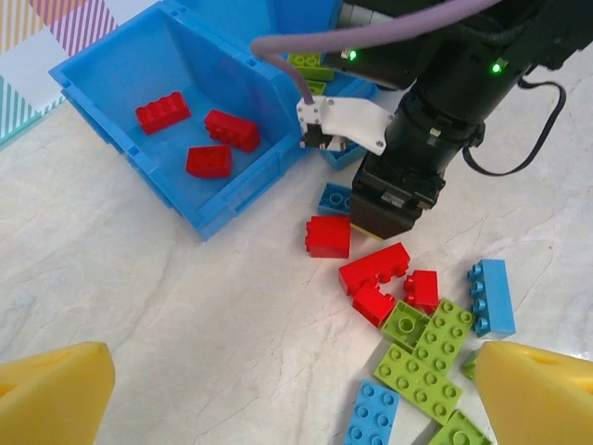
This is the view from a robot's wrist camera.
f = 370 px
How much is the width of the green brick at [424, 388]? Answer in mm. Format: JSON
=> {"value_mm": 30}
Give me the direct distance from the light blue brick at [334, 203] to the green brick at [424, 388]. Answer in mm. Format: JSON
=> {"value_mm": 187}
